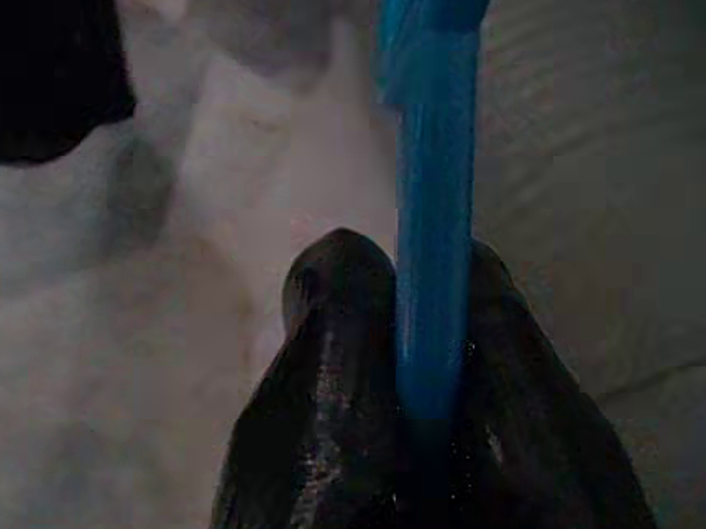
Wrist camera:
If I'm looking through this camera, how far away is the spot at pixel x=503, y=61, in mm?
447 mm, roughly.
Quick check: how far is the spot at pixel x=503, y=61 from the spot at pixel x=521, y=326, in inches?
Just about 16.3 in.
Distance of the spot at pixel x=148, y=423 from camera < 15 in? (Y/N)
N
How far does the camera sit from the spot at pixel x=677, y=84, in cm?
I'd estimate 41.8 cm.
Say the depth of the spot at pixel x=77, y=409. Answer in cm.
It's 70.5 cm away.
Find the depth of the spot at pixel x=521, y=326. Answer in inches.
I'd say 2.7 in.
